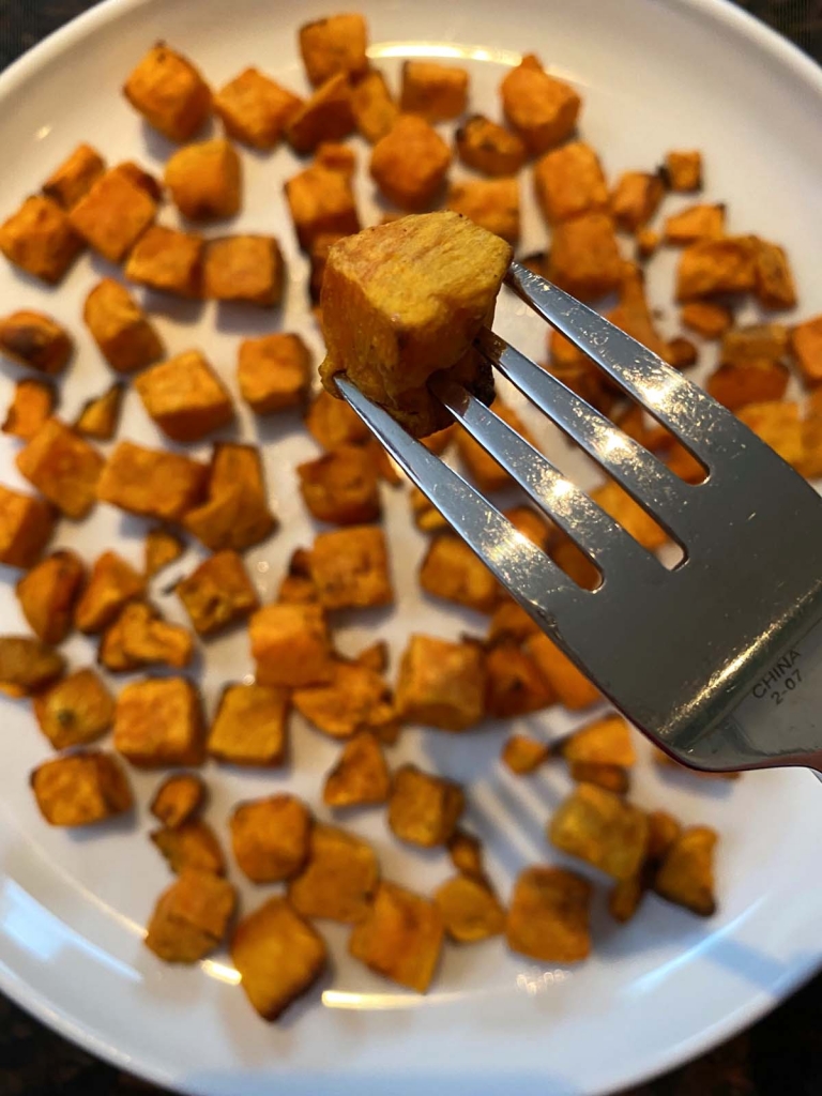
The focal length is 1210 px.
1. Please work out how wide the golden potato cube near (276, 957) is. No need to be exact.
approx. 2 centimetres
